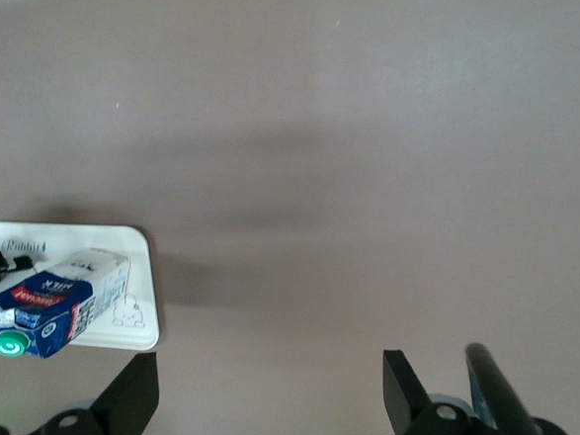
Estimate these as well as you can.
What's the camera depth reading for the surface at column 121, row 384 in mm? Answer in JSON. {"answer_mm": 124}
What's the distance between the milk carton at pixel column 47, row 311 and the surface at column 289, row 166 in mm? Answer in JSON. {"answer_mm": 345}
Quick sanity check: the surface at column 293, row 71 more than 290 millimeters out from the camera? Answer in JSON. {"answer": true}
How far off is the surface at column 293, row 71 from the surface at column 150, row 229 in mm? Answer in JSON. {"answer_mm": 322}
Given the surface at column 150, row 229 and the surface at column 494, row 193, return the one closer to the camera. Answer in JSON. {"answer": "surface at column 494, row 193"}
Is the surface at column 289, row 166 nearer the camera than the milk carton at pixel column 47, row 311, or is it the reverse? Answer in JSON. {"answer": "milk carton at pixel column 47, row 311"}
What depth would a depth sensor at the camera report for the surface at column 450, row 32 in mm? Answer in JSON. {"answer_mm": 454}
